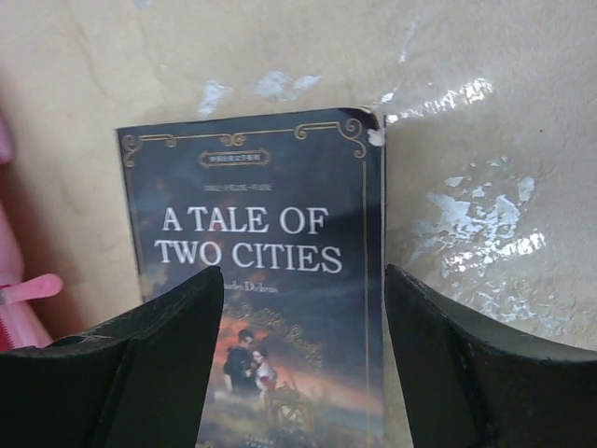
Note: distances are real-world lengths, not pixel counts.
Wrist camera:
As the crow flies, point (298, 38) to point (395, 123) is 2.6 inches.
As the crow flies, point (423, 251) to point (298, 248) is 2.6 inches.
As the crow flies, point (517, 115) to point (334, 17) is 3.9 inches.
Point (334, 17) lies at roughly 7.0 inches from the camera.
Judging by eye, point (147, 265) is 8.3 inches from the camera.
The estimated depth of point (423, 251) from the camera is 7.6 inches.
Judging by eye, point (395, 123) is 7.1 inches from the camera.
